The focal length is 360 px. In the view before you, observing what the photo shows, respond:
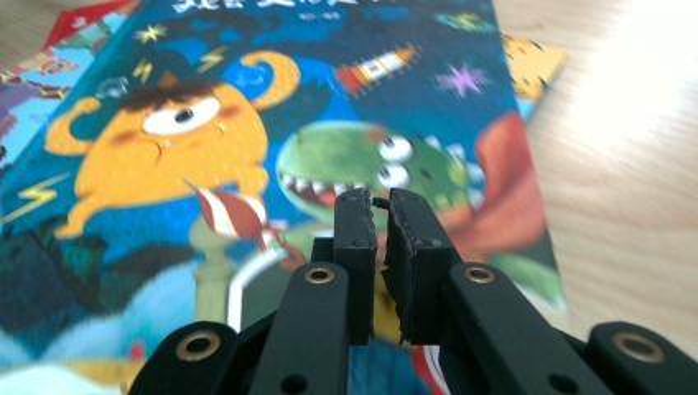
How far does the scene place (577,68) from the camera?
0.198m

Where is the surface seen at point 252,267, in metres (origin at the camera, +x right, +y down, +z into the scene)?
(-0.031, 0.023, 0.118)

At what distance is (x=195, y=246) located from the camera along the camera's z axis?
124 mm

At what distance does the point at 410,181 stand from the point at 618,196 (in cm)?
9.5

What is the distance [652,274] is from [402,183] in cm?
10.0

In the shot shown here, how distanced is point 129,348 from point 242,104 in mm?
106

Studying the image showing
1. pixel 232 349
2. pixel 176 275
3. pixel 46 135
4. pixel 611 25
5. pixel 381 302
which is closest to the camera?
pixel 232 349

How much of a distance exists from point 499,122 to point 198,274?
0.411 feet

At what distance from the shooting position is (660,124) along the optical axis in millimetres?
170

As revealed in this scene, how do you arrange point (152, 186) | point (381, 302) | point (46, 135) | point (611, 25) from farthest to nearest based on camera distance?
point (611, 25) > point (46, 135) > point (152, 186) > point (381, 302)

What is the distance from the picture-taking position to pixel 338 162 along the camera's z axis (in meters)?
0.139

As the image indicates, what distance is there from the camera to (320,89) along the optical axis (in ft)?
0.536

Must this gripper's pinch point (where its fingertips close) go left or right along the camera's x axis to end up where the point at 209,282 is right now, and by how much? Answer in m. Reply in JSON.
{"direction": "left", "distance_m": 0.054}

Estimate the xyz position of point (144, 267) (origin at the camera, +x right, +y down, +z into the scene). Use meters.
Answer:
(-0.070, 0.024, 0.122)

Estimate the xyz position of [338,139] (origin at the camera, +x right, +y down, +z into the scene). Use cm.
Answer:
(-0.4, -2.4, 14.6)

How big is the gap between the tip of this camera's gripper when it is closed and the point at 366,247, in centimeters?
4.0

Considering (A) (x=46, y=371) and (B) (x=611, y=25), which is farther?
(B) (x=611, y=25)

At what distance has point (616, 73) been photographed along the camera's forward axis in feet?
0.631

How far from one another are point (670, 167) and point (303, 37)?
0.602 ft

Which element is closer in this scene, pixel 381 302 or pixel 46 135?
pixel 381 302

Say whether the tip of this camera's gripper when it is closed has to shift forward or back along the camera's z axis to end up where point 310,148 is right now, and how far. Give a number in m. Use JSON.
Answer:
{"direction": "forward", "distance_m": 0.032}

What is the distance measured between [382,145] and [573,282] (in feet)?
0.291

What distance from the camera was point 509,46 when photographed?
182 mm

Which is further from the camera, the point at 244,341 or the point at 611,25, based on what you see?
the point at 611,25

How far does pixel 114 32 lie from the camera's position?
0.694 ft

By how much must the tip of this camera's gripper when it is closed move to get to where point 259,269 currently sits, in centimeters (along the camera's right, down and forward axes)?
(-3.8, 1.7, 0.5)

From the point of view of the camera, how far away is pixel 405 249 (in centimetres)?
7.6
